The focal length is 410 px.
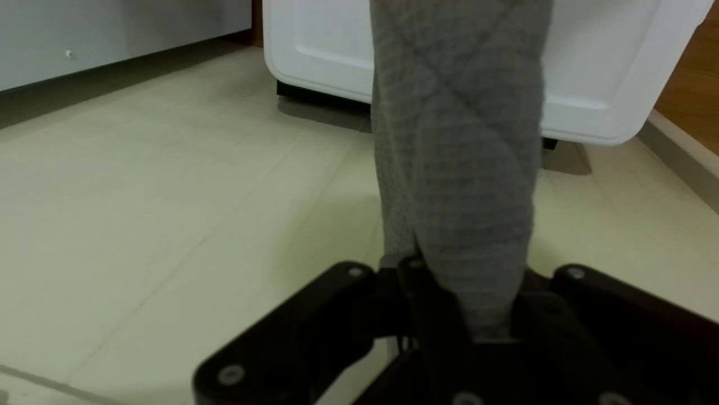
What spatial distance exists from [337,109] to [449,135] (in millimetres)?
769

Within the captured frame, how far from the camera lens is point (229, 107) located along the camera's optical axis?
77.4 cm

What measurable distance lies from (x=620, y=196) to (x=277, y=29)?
24.18 inches

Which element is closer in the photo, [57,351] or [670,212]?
[57,351]

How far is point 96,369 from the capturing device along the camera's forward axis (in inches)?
11.77

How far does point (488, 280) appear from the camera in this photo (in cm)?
11.0

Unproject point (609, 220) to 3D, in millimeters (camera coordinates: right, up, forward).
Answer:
(364, -24, 609)

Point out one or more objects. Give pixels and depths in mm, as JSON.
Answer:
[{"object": "glove", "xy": [466, 141], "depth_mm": 100}]

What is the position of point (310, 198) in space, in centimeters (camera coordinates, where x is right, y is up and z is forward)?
(-6.8, 0.7, 54.2)

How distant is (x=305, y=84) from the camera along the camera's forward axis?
0.65m

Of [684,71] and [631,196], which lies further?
[684,71]

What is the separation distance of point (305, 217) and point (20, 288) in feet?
0.90

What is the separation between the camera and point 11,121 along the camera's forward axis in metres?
0.60

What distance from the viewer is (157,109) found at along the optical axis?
28.39 inches

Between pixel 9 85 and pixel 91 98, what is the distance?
159 mm

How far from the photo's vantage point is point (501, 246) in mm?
108

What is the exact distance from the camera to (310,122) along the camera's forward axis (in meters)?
0.77

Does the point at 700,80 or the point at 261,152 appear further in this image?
the point at 700,80
